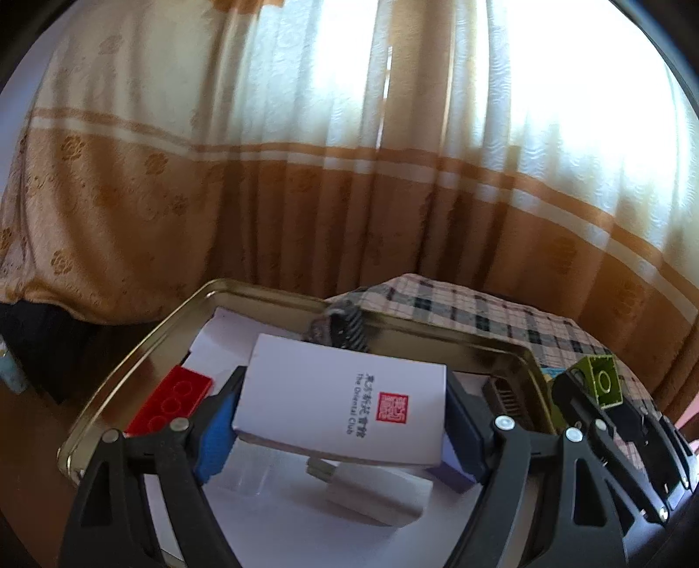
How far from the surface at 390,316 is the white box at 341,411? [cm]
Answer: ~12.6 cm.
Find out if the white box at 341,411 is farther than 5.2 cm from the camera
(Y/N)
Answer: Y.
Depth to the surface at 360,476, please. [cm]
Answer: ~10.1 cm.
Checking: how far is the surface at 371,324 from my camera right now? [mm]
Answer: ~207 mm.
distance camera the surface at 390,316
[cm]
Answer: ~20.3 cm.
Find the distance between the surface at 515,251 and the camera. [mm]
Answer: ~417 mm.
